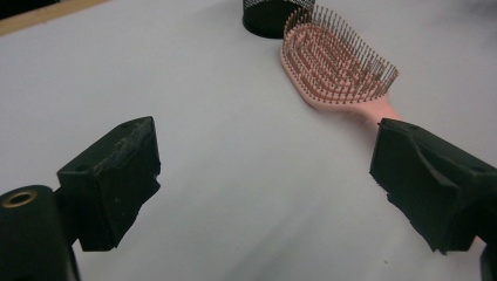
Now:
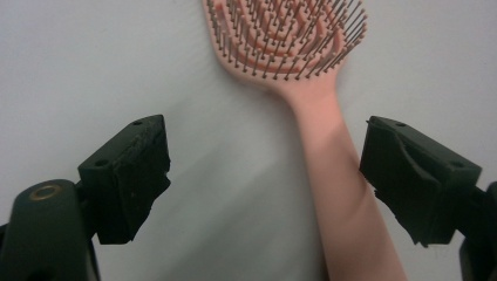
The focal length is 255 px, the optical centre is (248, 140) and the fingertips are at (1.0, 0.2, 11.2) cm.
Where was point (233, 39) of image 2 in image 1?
[314, 87]
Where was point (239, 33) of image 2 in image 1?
[316, 84]
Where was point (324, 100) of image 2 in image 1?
[383, 109]
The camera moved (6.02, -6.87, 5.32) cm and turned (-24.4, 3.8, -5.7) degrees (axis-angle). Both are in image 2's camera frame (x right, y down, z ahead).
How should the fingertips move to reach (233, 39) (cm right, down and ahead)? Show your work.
Same point in image 1: (314, 87)
Lens distortion: small
With the camera's turn undone = (314, 87) rotated by (24.4, -3.8, 5.7) degrees = (319, -36)
Parallax in x = 319 − 233 = 86 px
Pixels from centre = 319 − 248 = 71 px
Depth = (focal length × move right − pixels from centre × move ahead) ÷ parallax = (255 × 6.02 − 71 × 5.32) ÷ 86 = (1535.1 − 377.72) ÷ 86 = 1157.38 ÷ 86 = 13.5 cm
Right of the camera = (x − centre x) × depth ÷ focal length = (233 − 248) × 13.5 ÷ 255 = -0.8 cm
Down from the camera = (y − centre y) × depth ÷ focal length = (39 − 140) × 13.5 ÷ 255 = -5.3 cm
From the fingertips = (right, down, depth) − fingertips = (-0.8, -5.3, 13.5) − (1.0, 0.2, 11.2) = (-1.8, -5.5, 2.3) cm
Between the fingers? no
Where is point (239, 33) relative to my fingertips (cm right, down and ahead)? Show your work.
Same point in image 1: (316, 84)
Lens distortion: small
With the camera's turn undone = (316, 84) rotated by (24.4, -3.8, 5.7) degrees = (322, -39)
Parallax in x = 322 − 239 = 83 px
Pixels from centre = 322 − 248 = 74 px
Depth = (focal length × move right − pixels from centre × move ahead) ÷ parallax = (255 × 6.02 − 74 × 5.32) ÷ 83 = (1535.1 − 393.68) ÷ 83 = 1141.42 ÷ 83 = 13.8 cm
Right of the camera = (x − centre x) × depth ÷ focal length = (239 − 248) × 13.8 ÷ 255 = -0.5 cm
Down from the camera = (y − centre y) × depth ÷ focal length = (33 − 140) × 13.8 ÷ 255 = -5.8 cm
From the fingertips = (right, down, depth) − fingertips = (-0.5, -5.8, 13.8) − (1.0, 0.2, 11.2) = (-1.5, -6.0, 2.6) cm
Between the fingers? no
